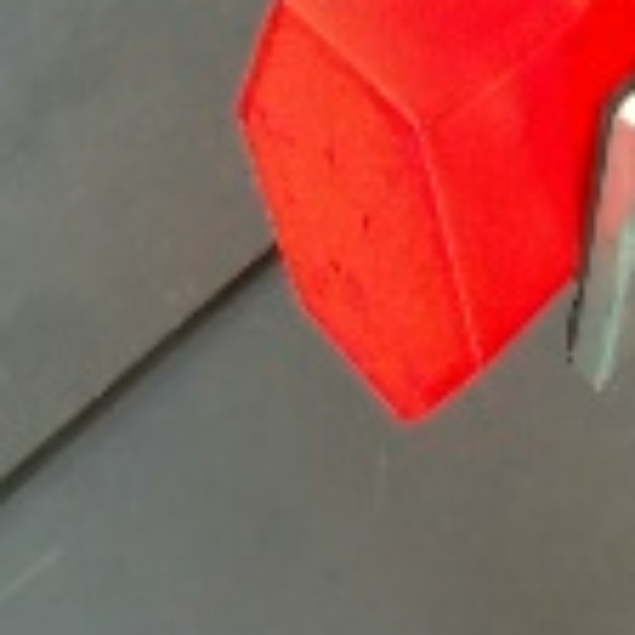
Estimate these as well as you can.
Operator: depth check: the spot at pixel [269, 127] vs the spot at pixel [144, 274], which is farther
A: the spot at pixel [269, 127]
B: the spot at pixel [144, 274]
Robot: B
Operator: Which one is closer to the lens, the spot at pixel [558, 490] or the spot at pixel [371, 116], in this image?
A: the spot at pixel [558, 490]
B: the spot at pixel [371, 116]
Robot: B
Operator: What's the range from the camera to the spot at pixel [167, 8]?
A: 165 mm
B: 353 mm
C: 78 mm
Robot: B
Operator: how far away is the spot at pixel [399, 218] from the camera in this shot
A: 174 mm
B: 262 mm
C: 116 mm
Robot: C
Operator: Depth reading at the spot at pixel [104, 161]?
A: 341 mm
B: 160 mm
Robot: A
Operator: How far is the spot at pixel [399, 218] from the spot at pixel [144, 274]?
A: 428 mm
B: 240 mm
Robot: B
